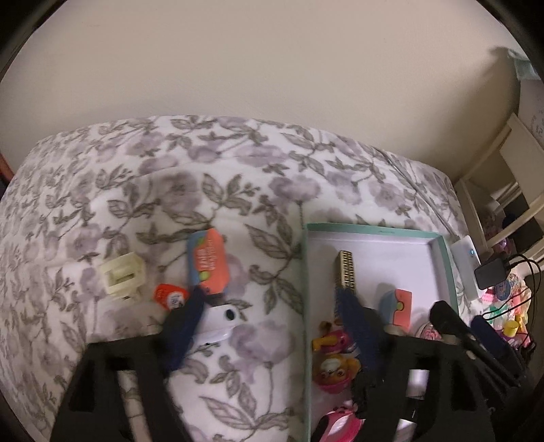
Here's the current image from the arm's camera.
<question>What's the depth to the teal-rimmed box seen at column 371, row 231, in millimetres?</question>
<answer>I'd estimate 233 millimetres.</answer>
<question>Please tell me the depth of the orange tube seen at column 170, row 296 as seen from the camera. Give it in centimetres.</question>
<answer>I'd say 17.4 centimetres.</answer>
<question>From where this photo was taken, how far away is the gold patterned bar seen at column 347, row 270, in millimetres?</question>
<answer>Estimated at 198 millimetres.</answer>
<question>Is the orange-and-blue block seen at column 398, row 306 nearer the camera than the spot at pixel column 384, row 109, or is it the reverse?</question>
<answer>It looks like the orange-and-blue block seen at column 398, row 306 is nearer.</answer>
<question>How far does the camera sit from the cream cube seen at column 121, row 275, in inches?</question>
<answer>Approximately 6.8 inches.</answer>
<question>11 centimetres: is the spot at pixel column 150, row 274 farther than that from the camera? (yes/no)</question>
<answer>yes</answer>
